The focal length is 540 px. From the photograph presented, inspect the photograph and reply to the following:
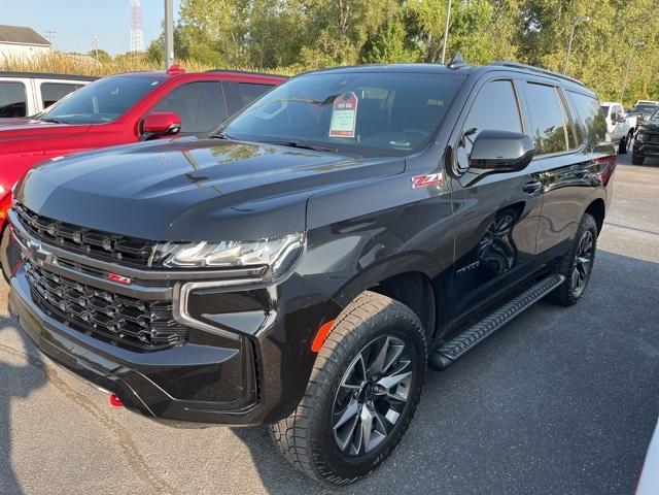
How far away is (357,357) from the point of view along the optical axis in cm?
232

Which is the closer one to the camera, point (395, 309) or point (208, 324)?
point (208, 324)

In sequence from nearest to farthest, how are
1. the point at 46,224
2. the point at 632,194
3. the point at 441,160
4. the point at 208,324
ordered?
1. the point at 208,324
2. the point at 46,224
3. the point at 441,160
4. the point at 632,194

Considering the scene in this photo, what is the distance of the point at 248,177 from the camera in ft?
7.50

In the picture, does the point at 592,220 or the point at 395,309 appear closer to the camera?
the point at 395,309

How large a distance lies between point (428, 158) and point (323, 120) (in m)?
0.81

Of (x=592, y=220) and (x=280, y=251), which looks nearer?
(x=280, y=251)

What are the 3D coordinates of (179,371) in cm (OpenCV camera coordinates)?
(-53, 44, 191)

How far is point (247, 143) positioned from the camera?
314cm

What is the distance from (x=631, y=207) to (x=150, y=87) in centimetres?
858

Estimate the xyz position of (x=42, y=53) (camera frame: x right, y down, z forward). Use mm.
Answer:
(-7687, -5203, 14578)

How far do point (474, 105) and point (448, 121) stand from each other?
28 cm

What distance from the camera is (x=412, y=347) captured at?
8.57 feet

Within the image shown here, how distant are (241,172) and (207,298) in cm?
70

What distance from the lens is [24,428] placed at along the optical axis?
280cm

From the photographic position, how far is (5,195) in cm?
412

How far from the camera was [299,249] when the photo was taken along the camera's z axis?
2.00 m

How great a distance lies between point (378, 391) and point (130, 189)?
1413 millimetres

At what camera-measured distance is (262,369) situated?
6.37ft

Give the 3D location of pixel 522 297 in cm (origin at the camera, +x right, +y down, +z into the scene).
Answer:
(137, 35, 385)

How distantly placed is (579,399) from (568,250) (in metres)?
1.51

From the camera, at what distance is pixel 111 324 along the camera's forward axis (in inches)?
81.3

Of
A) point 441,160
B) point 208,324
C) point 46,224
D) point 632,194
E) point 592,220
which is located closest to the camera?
point 208,324
